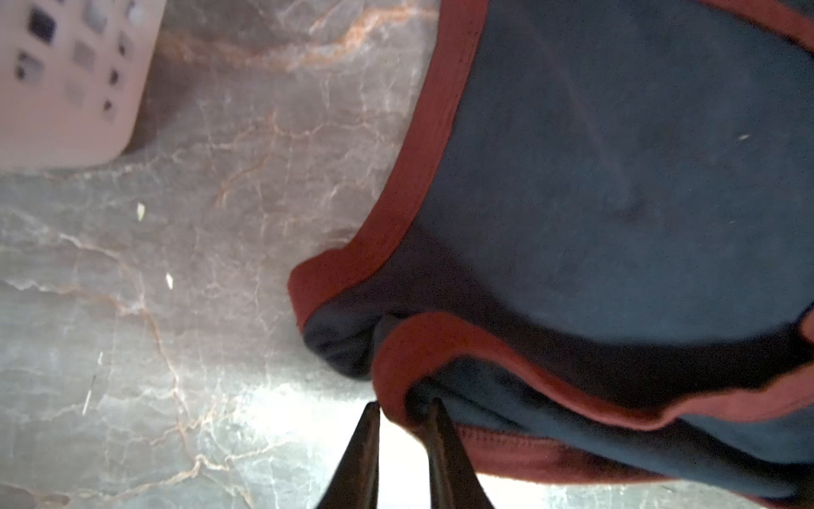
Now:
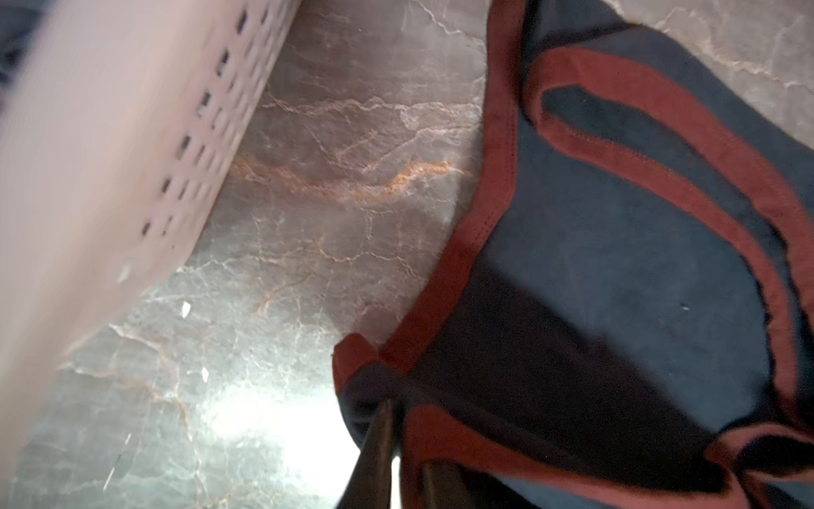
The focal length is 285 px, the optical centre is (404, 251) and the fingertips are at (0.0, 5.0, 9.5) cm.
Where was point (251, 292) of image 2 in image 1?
[206, 183]
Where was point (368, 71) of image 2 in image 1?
out of view
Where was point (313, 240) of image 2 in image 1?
[265, 117]
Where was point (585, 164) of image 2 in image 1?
out of view
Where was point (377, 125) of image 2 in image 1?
out of view
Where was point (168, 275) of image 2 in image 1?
[116, 174]
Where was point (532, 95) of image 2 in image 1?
out of view
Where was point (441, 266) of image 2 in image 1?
[416, 125]
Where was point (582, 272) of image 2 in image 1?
[595, 108]
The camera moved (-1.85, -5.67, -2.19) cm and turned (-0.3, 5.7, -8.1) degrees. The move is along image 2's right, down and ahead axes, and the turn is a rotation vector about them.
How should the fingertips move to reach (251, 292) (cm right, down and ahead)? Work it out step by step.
Match in image 1: (206, 183)
Lens distortion: small
Corrected for the turn = (206, 183) rotated by (0.3, -5.7, 8.1) degrees = (173, 145)
Shift in y = 145 - 292 = -147 px
Pixels from centre = 145 - 251 = -106 px
Depth = (focal length · move down - pixels from centre · move ahead) / shift = (285 · (-5.67) - (-106) · (-2.19)) / (-147) = (-1615.95 - 232.14) / (-147) = -1848.09 / (-147) = 12.6 cm
Right of the camera = (x - centre x) · depth / focal length = (251 - 404) · 12.6 / 285 = -6.8 cm
Down from the camera = (y - centre y) · depth / focal length = (292 - 251) · 12.6 / 285 = 1.8 cm
Offset = (right, down, depth) - fingertips = (-6.8, 1.8, 12.6) - (0.0, 5.0, 9.5) = (-6.8, -3.2, 3.1) cm
If I closed now, would that point be between the fingertips? no
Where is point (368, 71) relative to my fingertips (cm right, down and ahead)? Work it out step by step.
Match in image 1: out of view, so can't triangulate
Estimated depth ≈ 13.6 cm
Right of the camera ≈ -1.7 cm
Down from the camera ≈ -8.0 cm
Offset = (right, down, depth) - fingertips = (-1.7, -8.0, 13.6) - (0.0, 5.0, 9.5) = (-1.7, -13.0, 4.1) cm
If I closed now, would that point be between the fingertips? no
